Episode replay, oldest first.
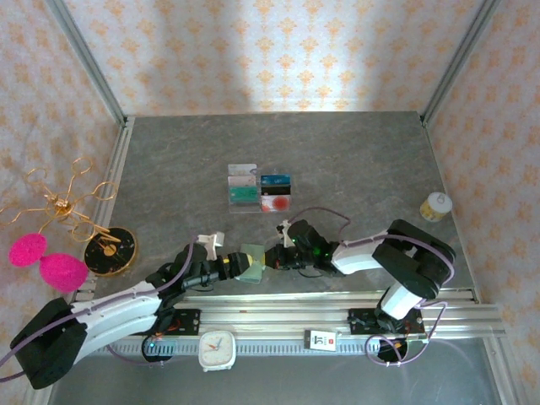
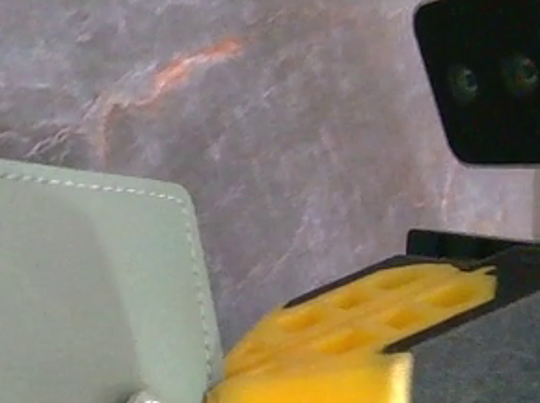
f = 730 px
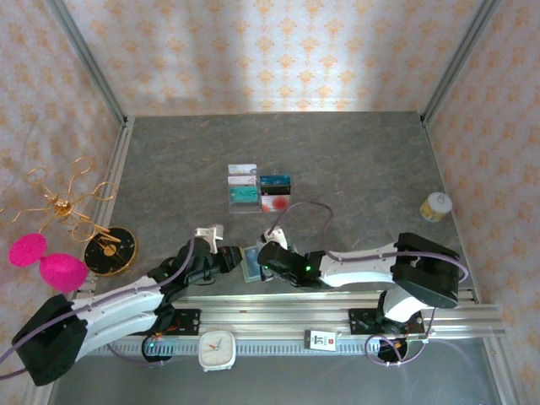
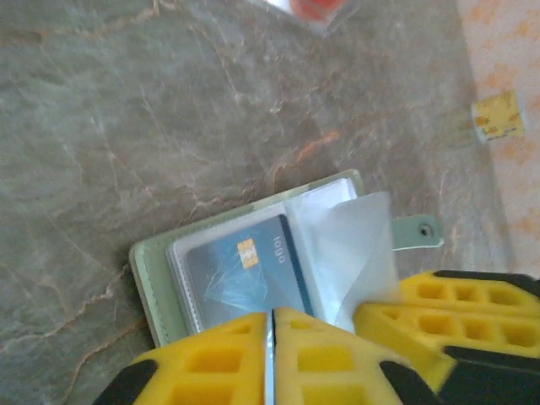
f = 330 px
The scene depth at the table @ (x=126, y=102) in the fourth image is 12.5 cm.
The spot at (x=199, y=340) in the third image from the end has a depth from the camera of 14.4 cm.
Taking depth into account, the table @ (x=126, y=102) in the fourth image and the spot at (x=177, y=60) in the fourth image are 3.5 cm apart.
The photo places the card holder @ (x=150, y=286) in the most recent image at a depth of 11.4 cm.
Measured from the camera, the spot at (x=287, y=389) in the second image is 13.5 cm away.
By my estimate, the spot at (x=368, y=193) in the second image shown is 31.1 cm from the camera.
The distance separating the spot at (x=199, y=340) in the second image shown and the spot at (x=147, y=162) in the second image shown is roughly 5.6 cm.
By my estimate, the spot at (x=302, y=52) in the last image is 21.8 cm from the camera.
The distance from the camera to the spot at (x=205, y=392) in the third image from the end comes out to 14.1 cm.
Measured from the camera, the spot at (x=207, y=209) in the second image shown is 20.2 cm away.
